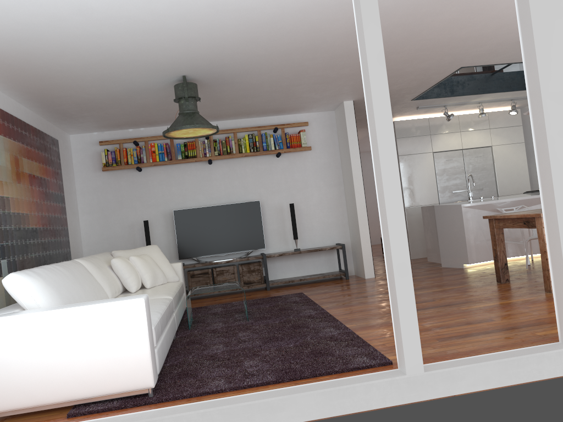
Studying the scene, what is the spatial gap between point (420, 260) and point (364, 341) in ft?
16.7

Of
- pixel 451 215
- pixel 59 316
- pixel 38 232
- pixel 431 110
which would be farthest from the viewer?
pixel 431 110

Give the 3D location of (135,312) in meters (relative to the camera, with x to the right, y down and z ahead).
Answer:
(-0.85, 0.59, 2.83)

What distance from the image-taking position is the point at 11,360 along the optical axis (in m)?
2.73

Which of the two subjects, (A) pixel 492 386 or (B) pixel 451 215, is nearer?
(A) pixel 492 386

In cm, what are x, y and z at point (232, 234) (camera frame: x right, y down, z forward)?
(-70, 33, 694)

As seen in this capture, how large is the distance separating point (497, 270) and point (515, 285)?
29cm

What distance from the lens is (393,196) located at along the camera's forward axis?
7.48ft

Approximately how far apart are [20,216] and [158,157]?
2372 mm

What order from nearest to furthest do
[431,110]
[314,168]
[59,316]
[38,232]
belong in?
1. [59,316]
2. [38,232]
3. [314,168]
4. [431,110]

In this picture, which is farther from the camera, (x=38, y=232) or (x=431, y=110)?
(x=431, y=110)

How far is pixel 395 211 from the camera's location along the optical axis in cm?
228

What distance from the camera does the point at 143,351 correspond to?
2826 mm

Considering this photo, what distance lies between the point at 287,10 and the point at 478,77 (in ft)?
15.9

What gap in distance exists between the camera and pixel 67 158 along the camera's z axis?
663 cm

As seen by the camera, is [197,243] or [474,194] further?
[474,194]

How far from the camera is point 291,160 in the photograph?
728 centimetres

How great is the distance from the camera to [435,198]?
8.58 meters

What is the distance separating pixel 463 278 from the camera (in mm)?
5844

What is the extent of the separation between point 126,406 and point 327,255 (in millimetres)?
4830

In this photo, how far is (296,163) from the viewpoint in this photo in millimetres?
7290

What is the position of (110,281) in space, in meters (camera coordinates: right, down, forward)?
(-1.58, 0.65, 4.49)

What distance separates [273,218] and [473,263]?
284cm
